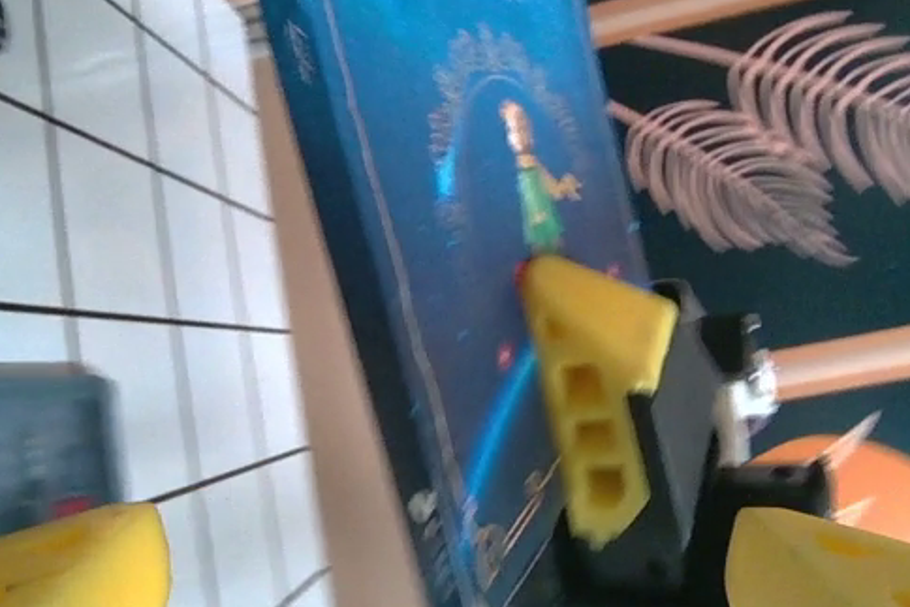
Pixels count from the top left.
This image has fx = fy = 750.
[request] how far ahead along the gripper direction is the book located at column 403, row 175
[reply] Estimated 59 mm.
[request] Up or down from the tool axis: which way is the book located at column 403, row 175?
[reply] The gripper should go up.
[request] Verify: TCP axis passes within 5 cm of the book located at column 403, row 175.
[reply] Yes
